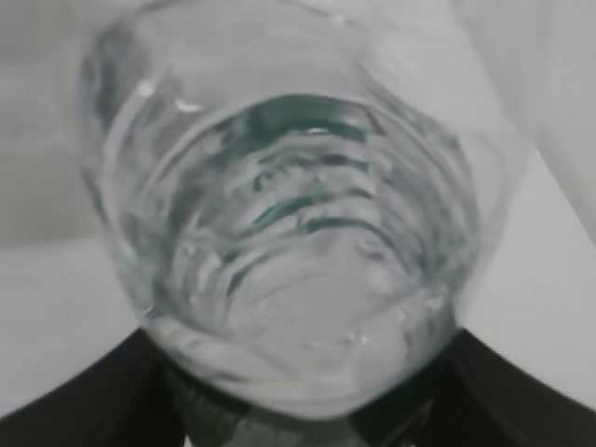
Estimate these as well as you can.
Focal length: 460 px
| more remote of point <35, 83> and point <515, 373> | point <35, 83> |
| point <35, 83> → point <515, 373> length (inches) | 9.7 |
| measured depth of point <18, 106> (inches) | 8.8 |
